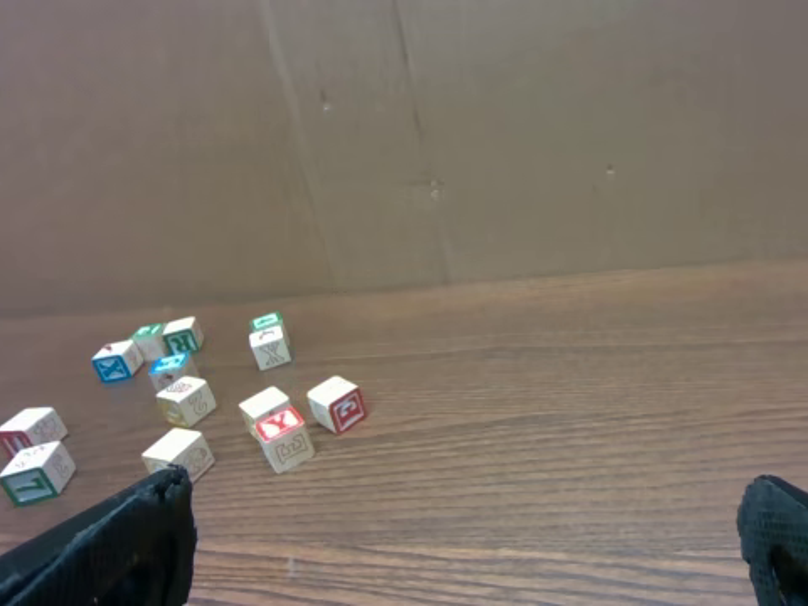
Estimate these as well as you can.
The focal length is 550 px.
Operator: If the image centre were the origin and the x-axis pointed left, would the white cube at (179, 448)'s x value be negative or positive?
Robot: positive
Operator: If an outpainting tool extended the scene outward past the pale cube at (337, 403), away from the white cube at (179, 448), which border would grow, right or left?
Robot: right
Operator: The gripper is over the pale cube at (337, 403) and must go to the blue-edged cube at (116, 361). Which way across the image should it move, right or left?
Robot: left
